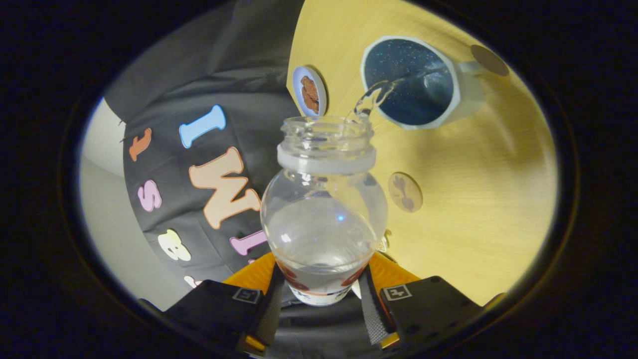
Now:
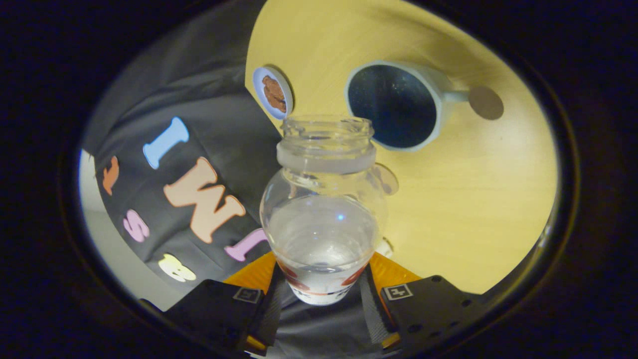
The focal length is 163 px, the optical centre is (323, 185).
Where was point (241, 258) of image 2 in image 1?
[243, 252]
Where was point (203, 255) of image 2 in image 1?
[206, 239]
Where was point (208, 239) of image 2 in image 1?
[216, 225]
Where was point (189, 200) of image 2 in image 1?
[210, 184]
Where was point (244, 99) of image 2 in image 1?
[284, 99]
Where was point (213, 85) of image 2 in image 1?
[257, 81]
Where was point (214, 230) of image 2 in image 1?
[225, 218]
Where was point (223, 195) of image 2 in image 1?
[244, 186]
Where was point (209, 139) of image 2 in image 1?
[244, 131]
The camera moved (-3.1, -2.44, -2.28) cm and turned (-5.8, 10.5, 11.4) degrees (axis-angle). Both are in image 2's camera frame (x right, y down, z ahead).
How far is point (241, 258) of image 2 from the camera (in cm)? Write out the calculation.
Same point in image 1: (243, 252)
Lens distortion: too large to triangulate
Estimated depth ~ 69.3 cm
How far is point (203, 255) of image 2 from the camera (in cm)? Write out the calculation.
Same point in image 1: (206, 239)
Lens distortion: too large to triangulate
Estimated depth ~ 60.8 cm
